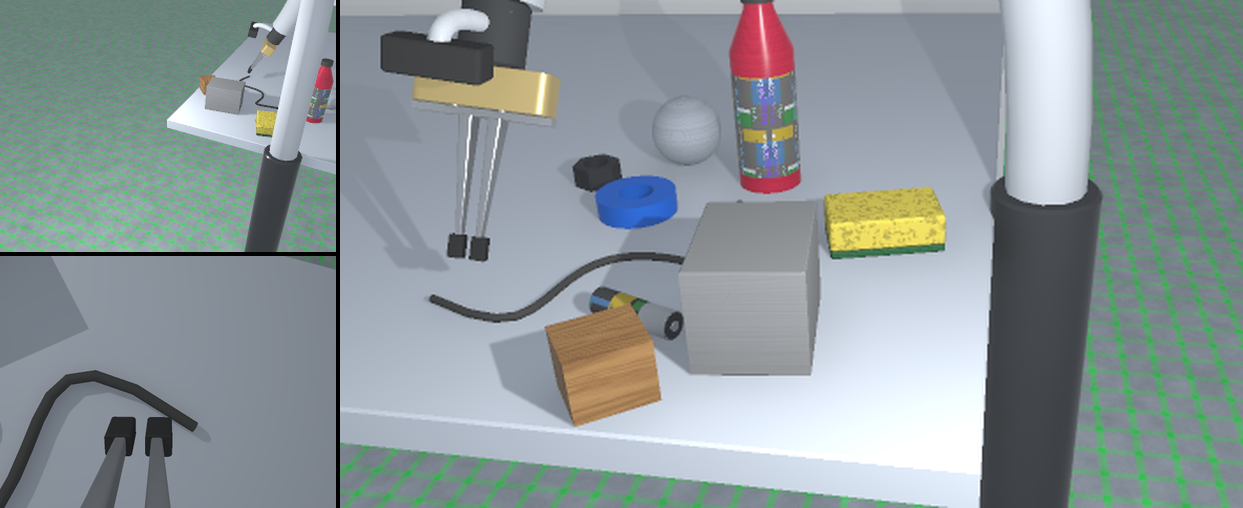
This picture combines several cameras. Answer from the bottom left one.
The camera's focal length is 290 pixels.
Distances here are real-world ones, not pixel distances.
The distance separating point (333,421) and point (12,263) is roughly 225 mm.
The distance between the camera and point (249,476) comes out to 179 mm.
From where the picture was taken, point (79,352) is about 169 mm away.
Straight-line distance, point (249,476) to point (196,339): 91 mm.
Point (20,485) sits 155 mm from the camera.
